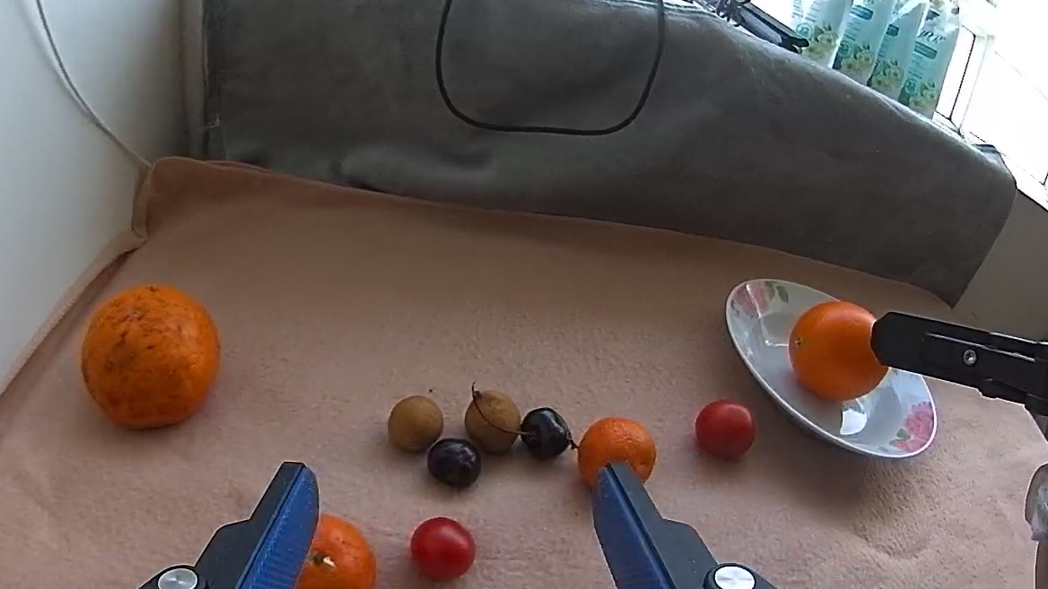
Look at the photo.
the tiny red fruit at pixel (444, 549) vs the plate at pixel (887, 423) farther: The plate
estimated depth of the orange at pixel (833, 359): 28.5 centimeters
the tiny red fruit at pixel (444, 549) width across: 2.4 centimeters
